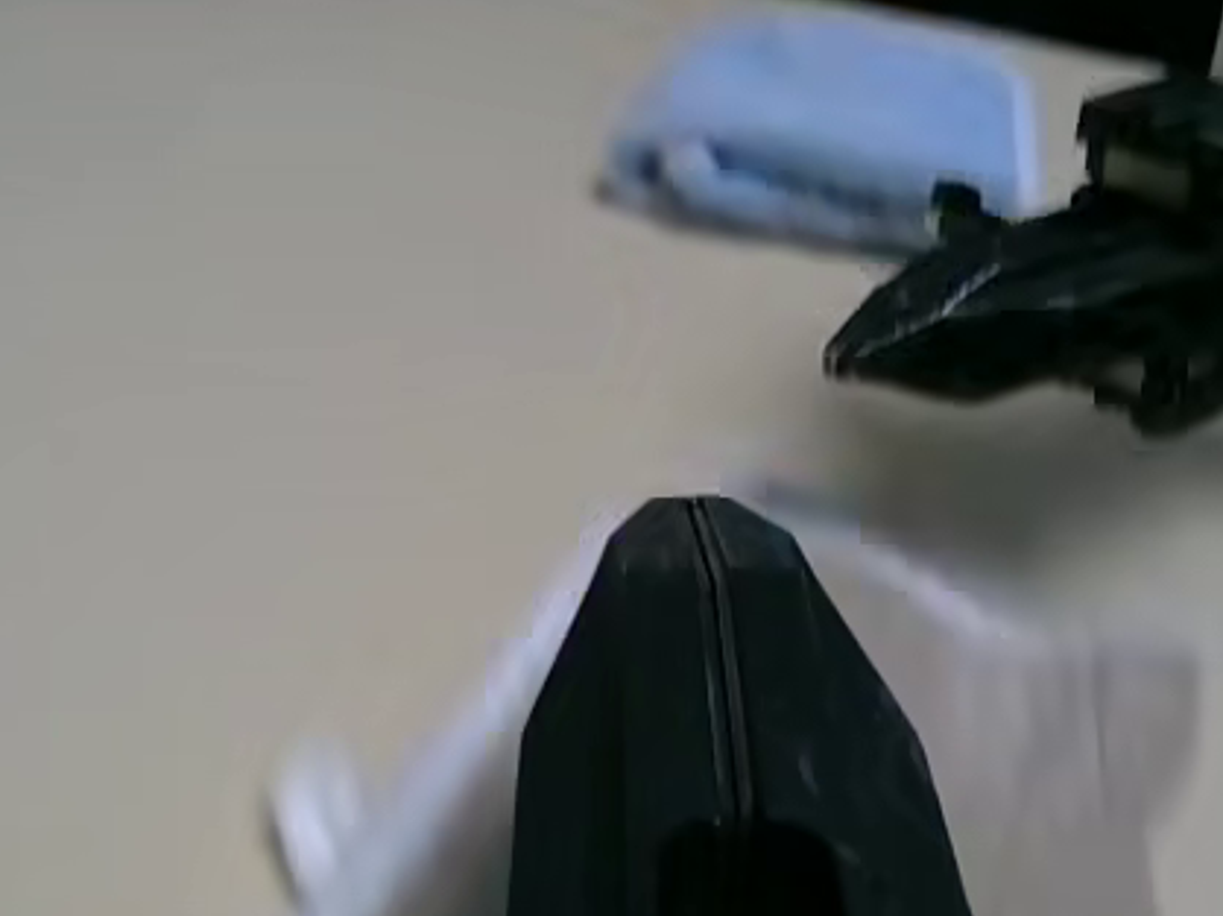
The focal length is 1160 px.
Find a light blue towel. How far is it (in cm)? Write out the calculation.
Pixel: (803, 127)
Edge pixels: (634, 98), (1033, 161)
Size in the image = √((1033 - 634)² + (161 - 98)²) = 404 px
Physical size ≈ 14.0 cm
Depth = focal length · physical size / size in the image = 1160 · 14.0 / 404 = 40.2 cm
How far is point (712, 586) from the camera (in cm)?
9.9
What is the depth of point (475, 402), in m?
0.32
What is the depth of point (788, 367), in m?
0.35
